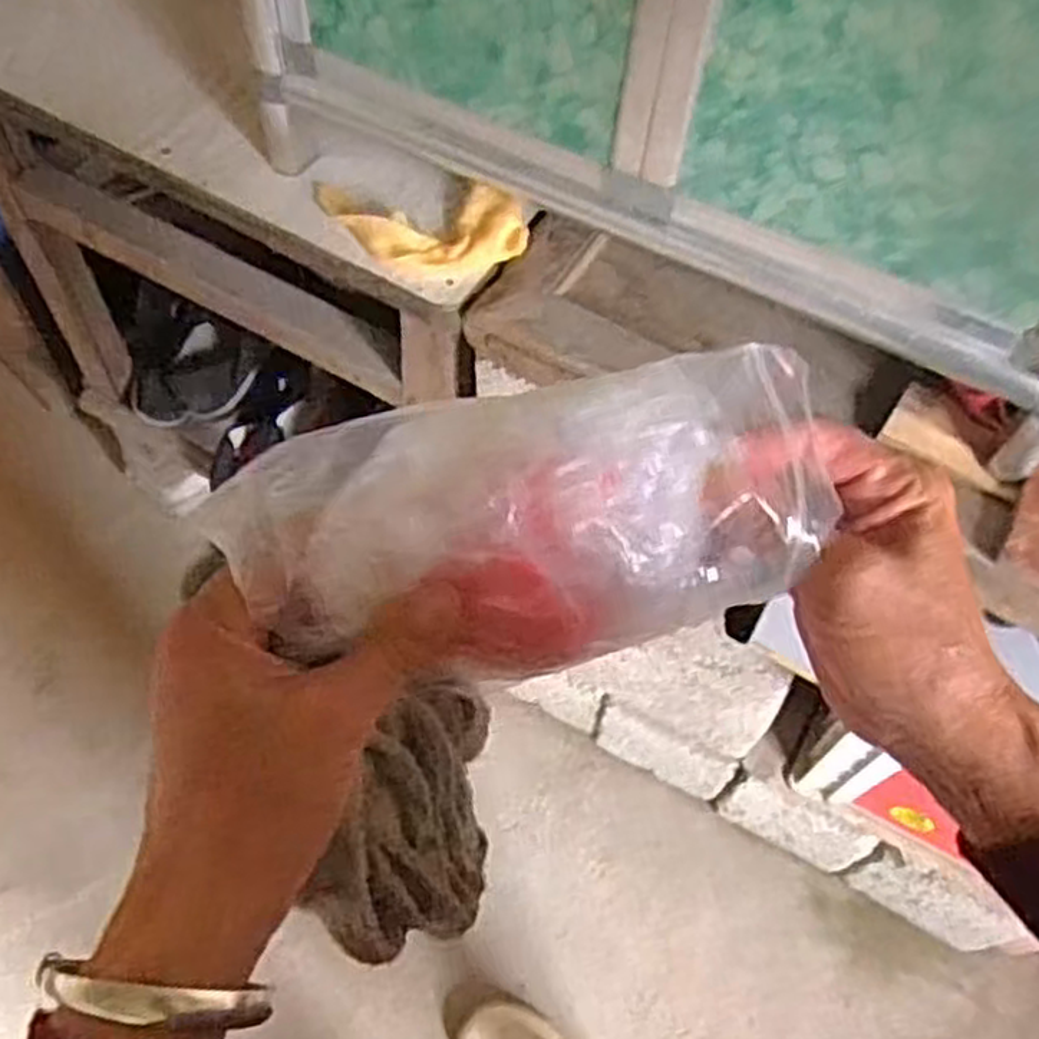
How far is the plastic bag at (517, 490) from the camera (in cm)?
31.0
